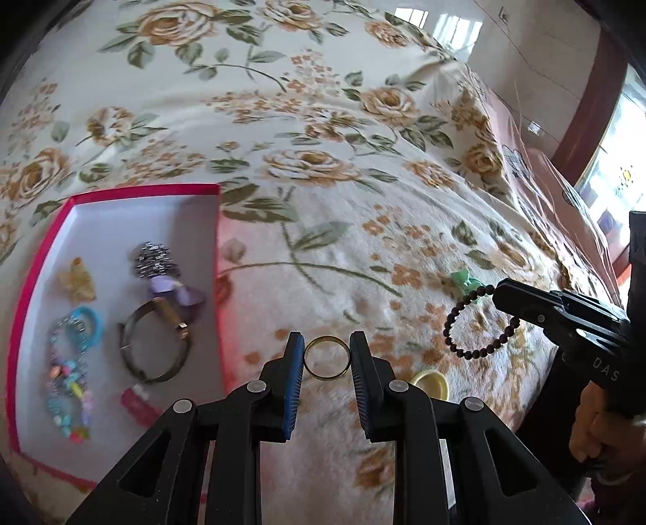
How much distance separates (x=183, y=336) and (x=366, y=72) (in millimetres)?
704

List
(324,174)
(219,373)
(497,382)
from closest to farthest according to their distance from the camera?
(219,373) → (497,382) → (324,174)

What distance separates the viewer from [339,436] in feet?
0.47

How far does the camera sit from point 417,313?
0.22 m

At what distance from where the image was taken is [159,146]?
31.2cm

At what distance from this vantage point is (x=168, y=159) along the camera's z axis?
29.9cm

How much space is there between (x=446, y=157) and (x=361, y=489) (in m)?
0.73

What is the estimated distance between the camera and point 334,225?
0.927ft

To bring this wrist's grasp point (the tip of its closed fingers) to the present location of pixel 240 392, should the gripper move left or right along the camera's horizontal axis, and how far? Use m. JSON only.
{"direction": "left", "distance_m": 0.029}

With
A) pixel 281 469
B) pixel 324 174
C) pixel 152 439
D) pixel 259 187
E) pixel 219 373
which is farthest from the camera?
pixel 324 174

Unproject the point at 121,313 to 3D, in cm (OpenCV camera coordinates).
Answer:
(-17.1, 3.1, 15.3)

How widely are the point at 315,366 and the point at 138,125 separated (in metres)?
0.51

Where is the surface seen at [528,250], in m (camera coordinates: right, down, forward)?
(0.408, -0.052, 0.380)

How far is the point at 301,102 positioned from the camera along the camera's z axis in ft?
1.54

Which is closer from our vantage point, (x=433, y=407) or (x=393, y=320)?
(x=433, y=407)

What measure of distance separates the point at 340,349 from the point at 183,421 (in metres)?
0.14

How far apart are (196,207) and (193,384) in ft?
0.63

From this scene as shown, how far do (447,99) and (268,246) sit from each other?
29.14 inches

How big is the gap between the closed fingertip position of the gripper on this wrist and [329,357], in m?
0.06

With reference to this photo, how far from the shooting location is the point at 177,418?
58mm

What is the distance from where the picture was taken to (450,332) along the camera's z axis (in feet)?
0.71

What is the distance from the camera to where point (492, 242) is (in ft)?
1.18

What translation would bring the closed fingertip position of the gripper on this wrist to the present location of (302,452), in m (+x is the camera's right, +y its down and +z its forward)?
(-0.016, 0.080, 0.002)

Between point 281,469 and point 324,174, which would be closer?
point 281,469

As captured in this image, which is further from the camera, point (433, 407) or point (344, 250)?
point (344, 250)

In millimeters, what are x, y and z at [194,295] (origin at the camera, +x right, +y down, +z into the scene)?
(-105, 15, 177)

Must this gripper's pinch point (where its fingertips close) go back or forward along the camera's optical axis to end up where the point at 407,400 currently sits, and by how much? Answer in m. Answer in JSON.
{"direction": "back", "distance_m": 0.061}
